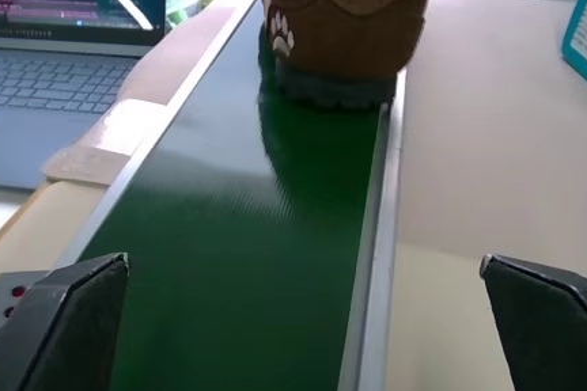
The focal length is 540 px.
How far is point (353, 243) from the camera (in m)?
0.157
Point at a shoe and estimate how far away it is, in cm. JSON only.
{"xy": [348, 4], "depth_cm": 18.5}
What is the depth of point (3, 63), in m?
0.540
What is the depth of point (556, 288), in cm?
8.1
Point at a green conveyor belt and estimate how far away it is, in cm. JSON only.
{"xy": [235, 259], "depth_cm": 15.1}
